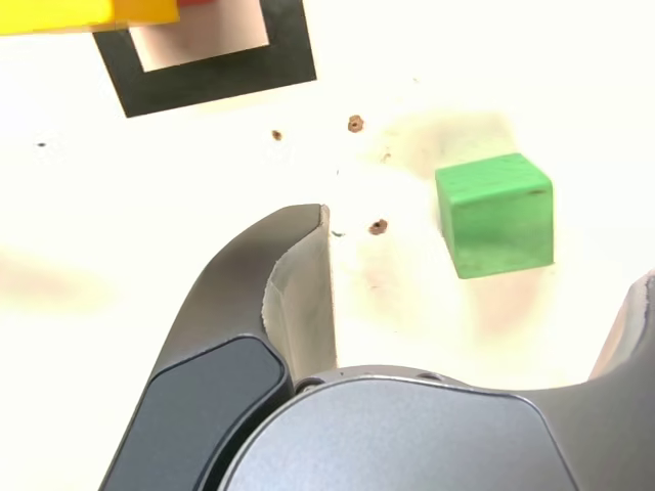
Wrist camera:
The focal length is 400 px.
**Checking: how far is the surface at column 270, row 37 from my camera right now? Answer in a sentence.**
Along the camera's viewing axis, the surface at column 270, row 37 is 176 millimetres out.

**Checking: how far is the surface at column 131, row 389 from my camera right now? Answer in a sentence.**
Along the camera's viewing axis, the surface at column 131, row 389 is 298 millimetres out.

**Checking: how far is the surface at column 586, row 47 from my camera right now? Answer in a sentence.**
Along the camera's viewing axis, the surface at column 586, row 47 is 168 millimetres out.

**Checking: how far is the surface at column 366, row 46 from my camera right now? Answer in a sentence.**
Along the camera's viewing axis, the surface at column 366, row 46 is 175 millimetres out.

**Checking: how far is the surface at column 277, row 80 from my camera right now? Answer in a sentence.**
Along the camera's viewing axis, the surface at column 277, row 80 is 185 millimetres out.

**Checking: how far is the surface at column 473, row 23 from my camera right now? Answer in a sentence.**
Along the camera's viewing axis, the surface at column 473, row 23 is 167 millimetres out.

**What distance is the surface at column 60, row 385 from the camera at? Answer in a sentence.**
From the lens, the surface at column 60, row 385 is about 304 millimetres away.

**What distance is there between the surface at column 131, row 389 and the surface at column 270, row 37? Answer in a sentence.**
The actual distance between the surface at column 131, row 389 and the surface at column 270, row 37 is close to 264 millimetres.

